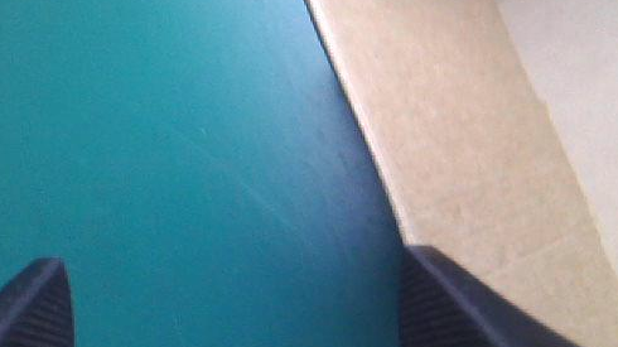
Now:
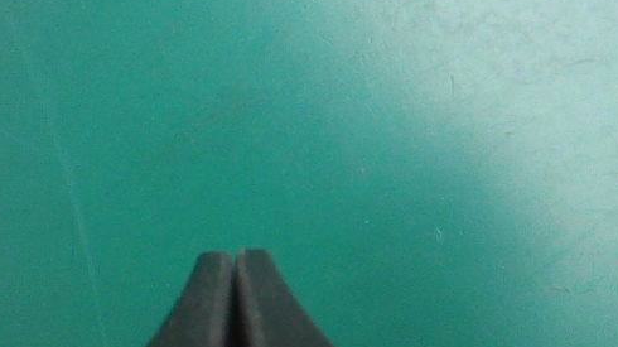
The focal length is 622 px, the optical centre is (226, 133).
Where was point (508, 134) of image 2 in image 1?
out of view
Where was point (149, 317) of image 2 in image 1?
out of view
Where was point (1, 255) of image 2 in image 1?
out of view
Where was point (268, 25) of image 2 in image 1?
out of view
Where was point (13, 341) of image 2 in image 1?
out of view
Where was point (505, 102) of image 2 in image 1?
out of view
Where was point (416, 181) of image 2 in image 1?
out of view
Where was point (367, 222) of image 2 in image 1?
out of view
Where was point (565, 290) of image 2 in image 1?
out of view
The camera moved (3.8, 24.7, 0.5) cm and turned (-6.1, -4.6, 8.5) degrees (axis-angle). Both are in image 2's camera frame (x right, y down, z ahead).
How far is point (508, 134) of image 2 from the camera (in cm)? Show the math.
In image 1: out of view, so can't triangulate
Estimated depth: about 27.2 cm
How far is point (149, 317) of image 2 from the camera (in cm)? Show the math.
In image 1: out of view, so can't triangulate
Estimated depth: about 33.5 cm
